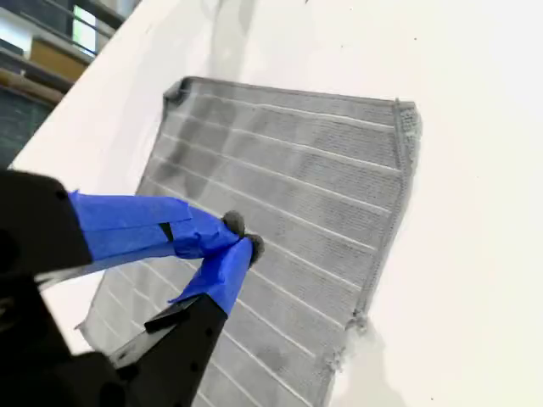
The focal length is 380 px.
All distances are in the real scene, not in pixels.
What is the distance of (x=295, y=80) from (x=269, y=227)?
0.399ft

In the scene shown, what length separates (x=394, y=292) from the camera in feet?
0.70

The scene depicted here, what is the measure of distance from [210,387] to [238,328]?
0.149ft

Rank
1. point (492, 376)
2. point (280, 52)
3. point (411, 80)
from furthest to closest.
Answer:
point (280, 52), point (411, 80), point (492, 376)

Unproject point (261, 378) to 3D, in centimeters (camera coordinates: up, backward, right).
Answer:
(-11.4, -25.0, -0.8)

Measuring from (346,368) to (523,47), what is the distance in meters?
0.20

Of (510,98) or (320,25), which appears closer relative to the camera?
(510,98)

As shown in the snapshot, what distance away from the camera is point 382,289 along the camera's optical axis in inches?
8.64

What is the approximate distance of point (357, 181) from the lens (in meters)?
0.25

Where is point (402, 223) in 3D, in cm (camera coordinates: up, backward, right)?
(-1.2, -22.2, 7.4)

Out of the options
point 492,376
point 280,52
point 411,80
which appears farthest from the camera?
point 280,52

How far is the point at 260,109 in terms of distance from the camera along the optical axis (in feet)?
1.07

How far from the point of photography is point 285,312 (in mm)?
256

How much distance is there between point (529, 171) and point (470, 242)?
4.3cm

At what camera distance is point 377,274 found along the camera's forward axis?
0.735 ft

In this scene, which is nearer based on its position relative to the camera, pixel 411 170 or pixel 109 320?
pixel 411 170

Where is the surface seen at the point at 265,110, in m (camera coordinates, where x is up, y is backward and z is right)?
(0.078, -0.323, -0.008)

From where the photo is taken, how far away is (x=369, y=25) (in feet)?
0.90

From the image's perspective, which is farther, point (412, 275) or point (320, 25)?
point (320, 25)

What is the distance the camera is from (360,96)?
264mm

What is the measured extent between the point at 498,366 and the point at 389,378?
53 mm

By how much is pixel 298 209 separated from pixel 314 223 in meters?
0.02

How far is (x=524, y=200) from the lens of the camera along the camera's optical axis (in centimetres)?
18.4
